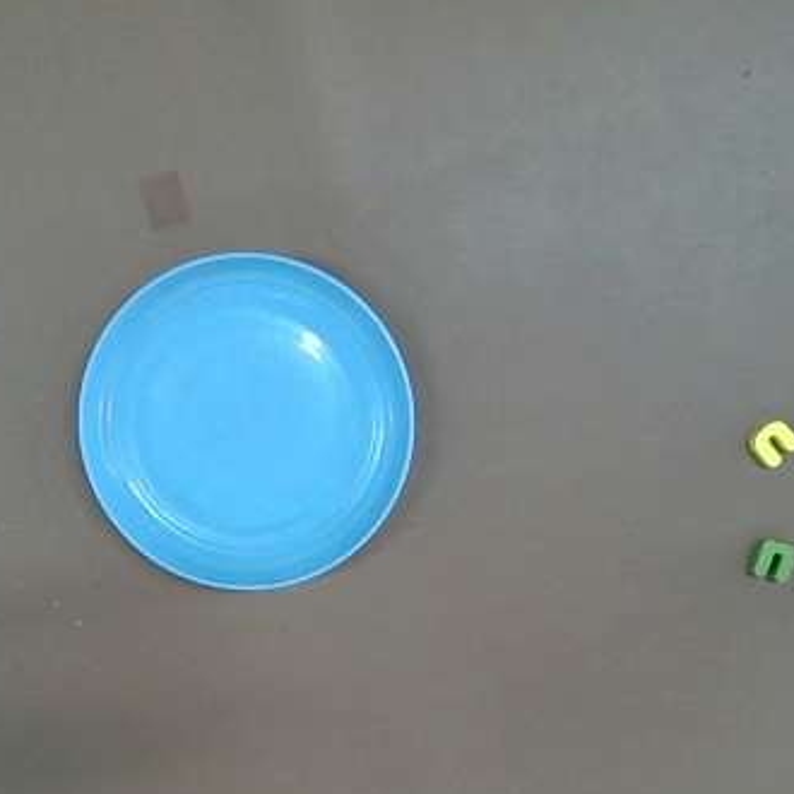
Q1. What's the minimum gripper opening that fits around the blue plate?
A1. 20cm

